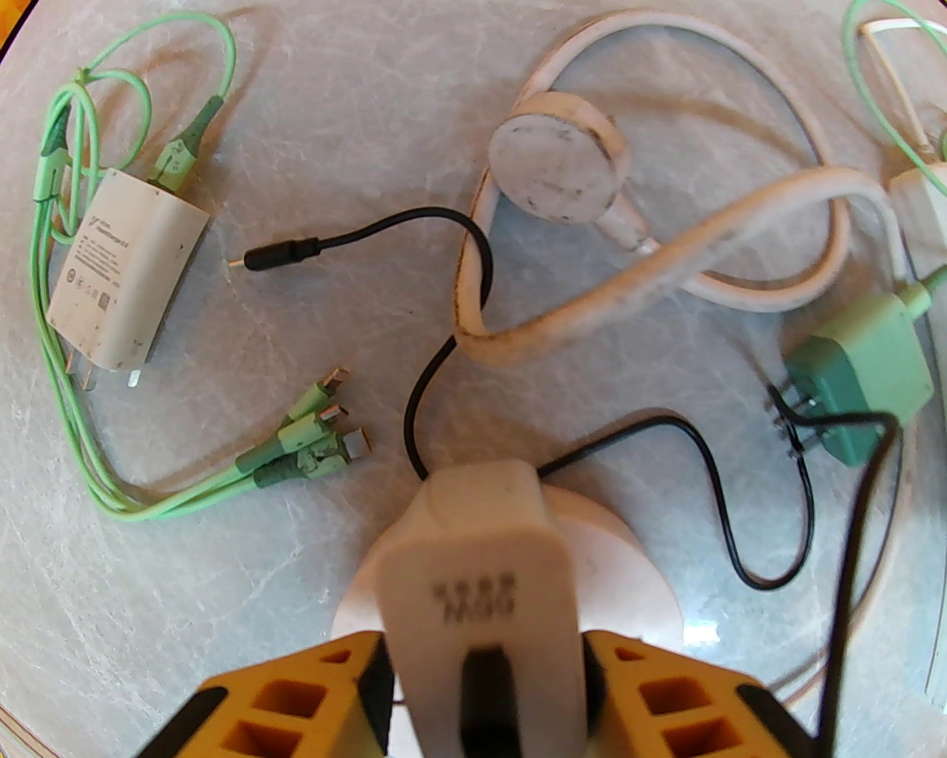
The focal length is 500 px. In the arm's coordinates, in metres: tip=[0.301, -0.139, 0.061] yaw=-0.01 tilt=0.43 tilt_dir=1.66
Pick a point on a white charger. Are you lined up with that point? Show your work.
White charger: pixel (122, 270)
Where the gripper would land: (442, 624)
Error right in the picture ~ -0.099 m
Error up in the picture ~ 0.081 m
Picture right, in the arm's axes = (cos(yaw), sin(yaw)) = (cos(-0.01), sin(-0.01)) = (1.000, -0.010)
Picture up, in the arm's axes = (-sin(yaw), cos(yaw)) = (0.010, 1.000)
Move = error right * picture right + error up * picture up = -0.099 * (1.000, -0.010) + 0.081 * (0.010, 1.000) = (-0.098, 0.082) m
Target = tip + move = (0.301, -0.139) + (-0.098, 0.082) = (0.203, -0.057) m
Distance to move = sqrt((-0.098)**2 + 0.082**2) = 0.128 m
Lined up (within 0.02 m)? 0.128 >= 0.02, so no
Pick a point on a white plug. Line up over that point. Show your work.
White plug: pixel (473, 562)
Where the gripper would land: (442, 624)
Error right in the picture ~ 0.006 m
Error up in the picture ~ 0.023 m
Picture right, in the arm's axes = (cos(yaw), sin(yaw)) = (cos(-0.01), sin(-0.01)) = (1.000, -0.010)
Picture up, in the arm's axes = (-sin(yaw), cos(yaw)) = (0.010, 1.000)
Move = error right * picture right + error up * picture up = 0.006 * (1.000, -0.010) + 0.023 * (0.010, 1.000) = (0.006, 0.023) m
Target = tip + move = (0.301, -0.139) + (0.006, 0.023) = (0.307, -0.116) m
Distance to move = sqrt(0.006**2 + 0.023**2) = 0.024 m
Lined up before moving (within 0.02 m)? 0.024 >= 0.02, so no
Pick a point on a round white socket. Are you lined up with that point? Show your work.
Round white socket: pixel (640, 570)
Where the gripper would land: (442, 624)
Error right in the picture ~ 0.050 m
Error up in the picture ~ 0.000 m
Picture right, in the arm's axes = (cos(yaw), sin(yaw)) = (cos(-0.01), sin(-0.01)) = (1.000, -0.010)
Picture up, in the arm's axes = (-sin(yaw), cos(yaw)) = (0.010, 1.000)
Move = error right * picture right + error up * picture up = 0.050 * (1.000, -0.010) + 0.000 * (0.010, 1.000) = (0.050, -0.001) m
Target = tip + move = (0.301, -0.139) + (0.050, -0.001) = (0.351, -0.140) m
Distance to move = sqrt(0.050**2 + (-0.001)**2) = 0.050 m
Lined up (within 0.02 m)? 0.050 >= 0.02, so no
